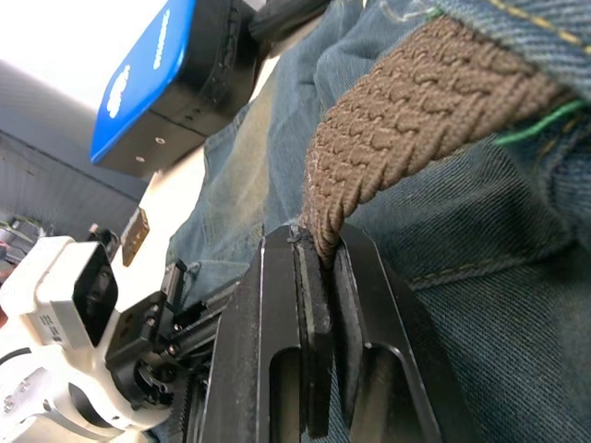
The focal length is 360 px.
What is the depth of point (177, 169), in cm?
57.3
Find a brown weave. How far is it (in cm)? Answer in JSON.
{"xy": [448, 88], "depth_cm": 5.8}
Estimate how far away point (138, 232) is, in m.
0.57
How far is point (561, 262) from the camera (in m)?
0.09
